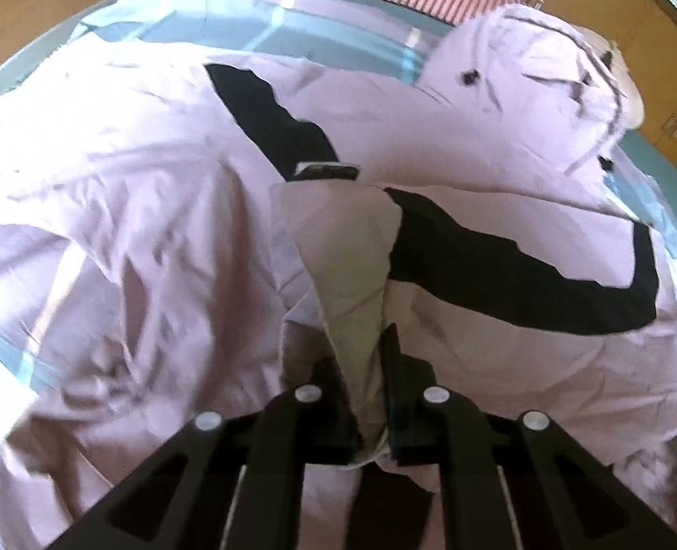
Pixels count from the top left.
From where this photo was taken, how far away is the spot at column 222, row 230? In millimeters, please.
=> 164 millimeters.
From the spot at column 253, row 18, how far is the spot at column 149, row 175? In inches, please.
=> 12.3 inches.
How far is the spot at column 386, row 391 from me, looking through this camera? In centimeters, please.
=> 8.4 centimeters.
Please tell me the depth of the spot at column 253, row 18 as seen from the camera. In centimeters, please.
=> 31.8 centimeters.
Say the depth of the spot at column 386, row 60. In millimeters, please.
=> 335 millimeters.
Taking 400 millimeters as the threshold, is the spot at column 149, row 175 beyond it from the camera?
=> No.
